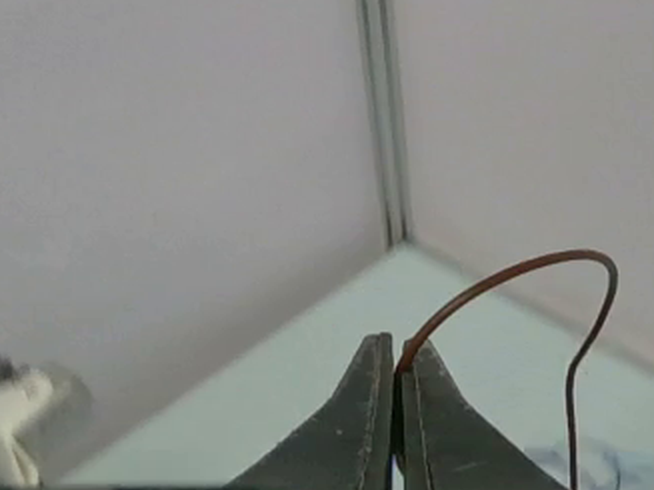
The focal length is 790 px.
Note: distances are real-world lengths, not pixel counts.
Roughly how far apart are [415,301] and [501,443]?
2.822 ft

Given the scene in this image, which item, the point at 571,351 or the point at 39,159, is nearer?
the point at 39,159

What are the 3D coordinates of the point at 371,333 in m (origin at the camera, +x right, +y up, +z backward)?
(0.053, -0.103, -0.914)

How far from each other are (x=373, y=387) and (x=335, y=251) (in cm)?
90.7

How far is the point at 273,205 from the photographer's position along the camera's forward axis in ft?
3.015

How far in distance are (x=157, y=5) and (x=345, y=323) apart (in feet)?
1.344

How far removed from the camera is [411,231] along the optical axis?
3.458ft

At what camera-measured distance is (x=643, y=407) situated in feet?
2.512

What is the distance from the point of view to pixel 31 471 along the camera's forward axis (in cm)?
38.5

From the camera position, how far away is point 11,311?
0.759 m

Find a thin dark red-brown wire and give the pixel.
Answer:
[545, 261]

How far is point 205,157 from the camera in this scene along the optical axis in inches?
32.77

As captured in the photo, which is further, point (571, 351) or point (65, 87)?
point (571, 351)

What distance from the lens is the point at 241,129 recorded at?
2.778ft

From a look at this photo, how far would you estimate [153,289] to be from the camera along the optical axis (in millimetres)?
857

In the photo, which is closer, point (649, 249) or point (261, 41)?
point (649, 249)

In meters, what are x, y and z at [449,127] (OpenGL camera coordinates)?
(0.143, 0.137, -0.904)

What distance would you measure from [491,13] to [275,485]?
76.1 cm
